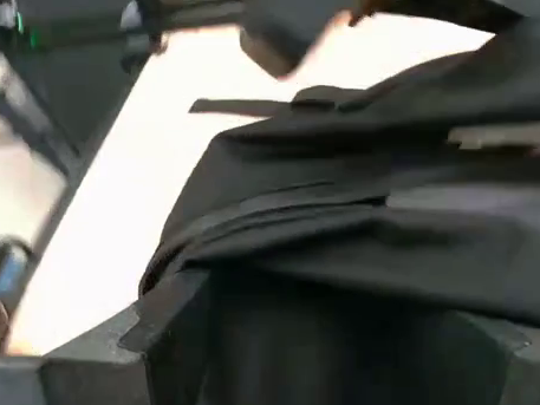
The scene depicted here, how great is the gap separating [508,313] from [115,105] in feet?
1.436

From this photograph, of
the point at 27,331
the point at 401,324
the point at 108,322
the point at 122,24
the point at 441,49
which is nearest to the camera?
the point at 108,322

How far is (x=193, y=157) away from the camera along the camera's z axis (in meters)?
0.339

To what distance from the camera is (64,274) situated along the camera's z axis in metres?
0.275

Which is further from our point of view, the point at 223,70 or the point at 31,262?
the point at 223,70

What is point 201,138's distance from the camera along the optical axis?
35.6 centimetres

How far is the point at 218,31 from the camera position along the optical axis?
502 mm

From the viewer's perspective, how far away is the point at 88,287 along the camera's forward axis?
0.265 meters

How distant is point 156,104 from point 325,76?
0.596 feet

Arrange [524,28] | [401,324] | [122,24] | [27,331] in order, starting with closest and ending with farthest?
[401,324]
[524,28]
[27,331]
[122,24]

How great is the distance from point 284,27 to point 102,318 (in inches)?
8.57

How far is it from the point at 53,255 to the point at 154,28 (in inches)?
13.98

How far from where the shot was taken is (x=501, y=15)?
134 mm

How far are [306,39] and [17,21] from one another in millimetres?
603

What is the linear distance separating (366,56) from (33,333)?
1.273 ft

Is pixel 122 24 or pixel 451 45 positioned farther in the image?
pixel 122 24

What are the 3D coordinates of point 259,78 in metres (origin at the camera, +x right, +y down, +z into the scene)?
(-0.012, -0.133, 0.410)

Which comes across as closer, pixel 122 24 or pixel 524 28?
pixel 524 28

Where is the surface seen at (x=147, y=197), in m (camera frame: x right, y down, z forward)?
(-0.103, -0.004, 0.315)

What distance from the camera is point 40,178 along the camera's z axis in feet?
6.089

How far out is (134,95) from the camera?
43.1 cm

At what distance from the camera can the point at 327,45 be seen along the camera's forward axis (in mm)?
431

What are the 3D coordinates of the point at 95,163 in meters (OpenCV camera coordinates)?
(-0.166, -0.037, 0.358)
